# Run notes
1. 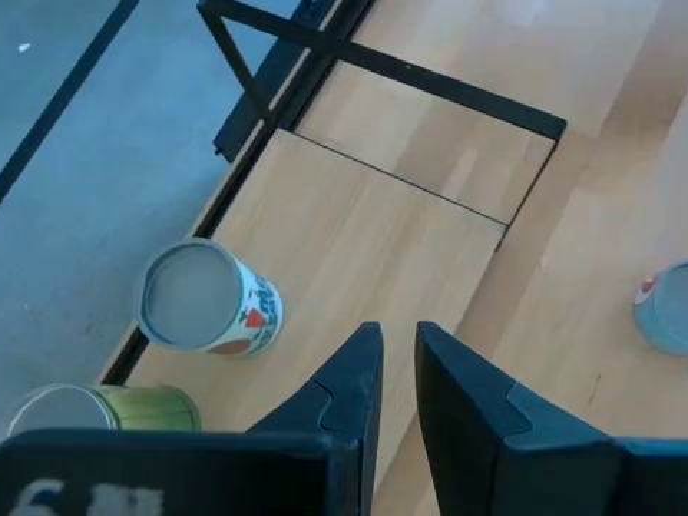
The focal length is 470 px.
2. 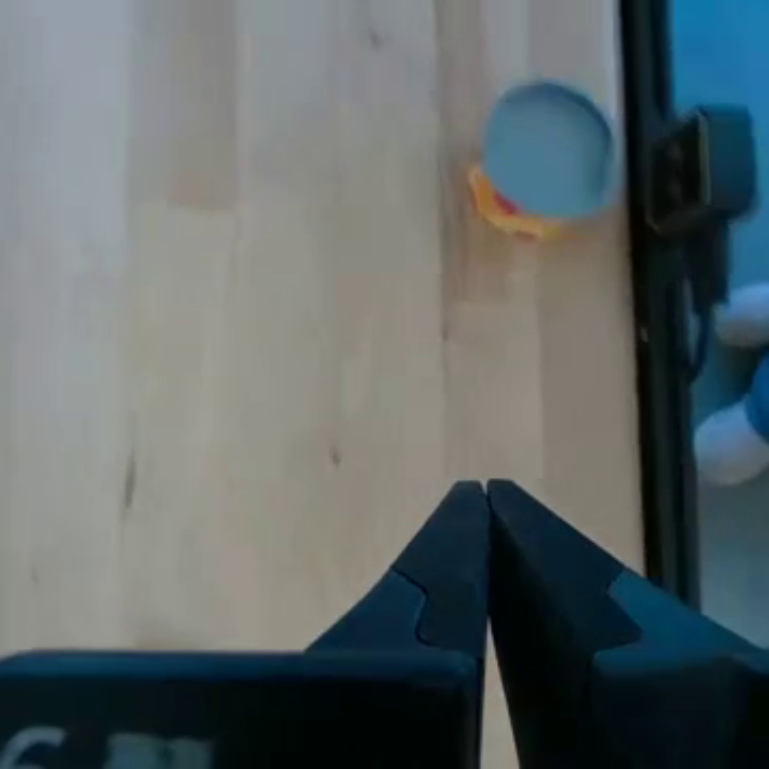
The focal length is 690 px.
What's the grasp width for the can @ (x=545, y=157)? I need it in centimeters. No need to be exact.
6 centimeters
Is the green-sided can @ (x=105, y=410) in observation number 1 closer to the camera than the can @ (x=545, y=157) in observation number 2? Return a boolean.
true
